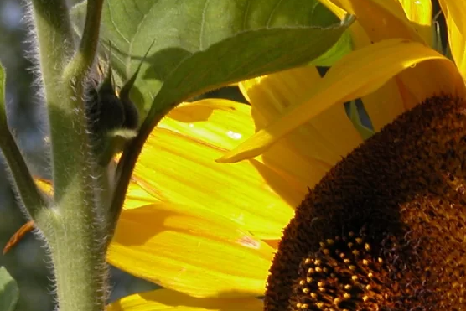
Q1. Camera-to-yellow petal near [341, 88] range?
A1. Approximately 23.8 in.

